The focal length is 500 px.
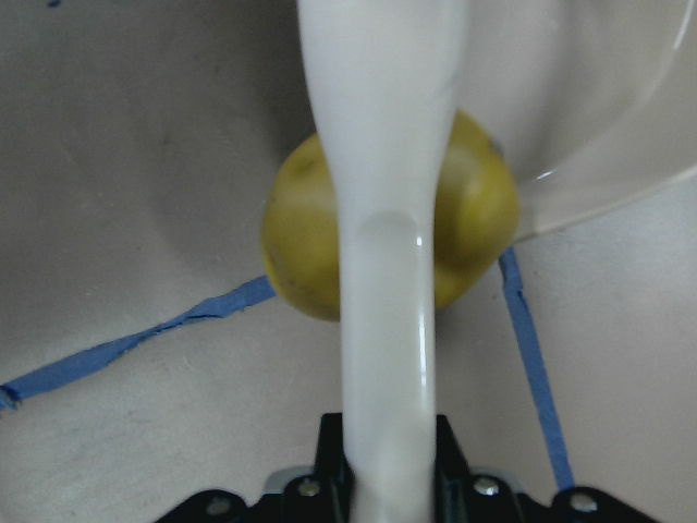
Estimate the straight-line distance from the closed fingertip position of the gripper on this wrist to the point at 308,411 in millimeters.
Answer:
71

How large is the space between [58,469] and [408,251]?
177mm

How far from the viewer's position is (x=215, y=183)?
0.195 m

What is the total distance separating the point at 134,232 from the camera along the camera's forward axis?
0.192 m

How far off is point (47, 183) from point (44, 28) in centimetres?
5.3

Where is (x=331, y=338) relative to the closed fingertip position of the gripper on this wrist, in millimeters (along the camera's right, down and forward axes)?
(-21, -25, 58)

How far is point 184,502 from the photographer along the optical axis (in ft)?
0.350

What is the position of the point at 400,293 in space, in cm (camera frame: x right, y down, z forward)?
(1.2, 0.8, 12.8)

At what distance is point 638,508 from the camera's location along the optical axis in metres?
0.279

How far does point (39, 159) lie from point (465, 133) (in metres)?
0.149

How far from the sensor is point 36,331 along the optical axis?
19.1cm

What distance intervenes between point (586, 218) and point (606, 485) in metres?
0.148

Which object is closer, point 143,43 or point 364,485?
point 364,485

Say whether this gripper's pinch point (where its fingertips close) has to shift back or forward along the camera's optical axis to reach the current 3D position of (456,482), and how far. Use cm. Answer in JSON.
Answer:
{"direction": "back", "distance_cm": 4.2}

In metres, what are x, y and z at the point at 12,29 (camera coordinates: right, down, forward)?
(-0.115, -0.078, 0.169)

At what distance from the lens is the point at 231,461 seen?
0.220 meters

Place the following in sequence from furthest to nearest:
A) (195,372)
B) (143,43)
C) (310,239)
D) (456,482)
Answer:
(195,372)
(143,43)
(310,239)
(456,482)

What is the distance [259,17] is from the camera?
0.608 ft

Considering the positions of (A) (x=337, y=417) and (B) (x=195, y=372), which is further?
(B) (x=195, y=372)

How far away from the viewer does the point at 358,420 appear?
0.128 m

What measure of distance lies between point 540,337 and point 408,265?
0.142 metres

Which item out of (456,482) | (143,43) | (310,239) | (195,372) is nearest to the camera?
(456,482)

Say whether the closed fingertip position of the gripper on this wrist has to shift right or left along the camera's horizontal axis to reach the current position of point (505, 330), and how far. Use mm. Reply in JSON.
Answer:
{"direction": "right", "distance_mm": 60}

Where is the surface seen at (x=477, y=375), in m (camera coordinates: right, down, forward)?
(0.059, 0.054, 0.239)

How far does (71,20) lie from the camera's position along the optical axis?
0.565 feet

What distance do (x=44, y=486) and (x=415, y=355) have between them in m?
0.175

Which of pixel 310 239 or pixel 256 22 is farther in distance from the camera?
pixel 256 22
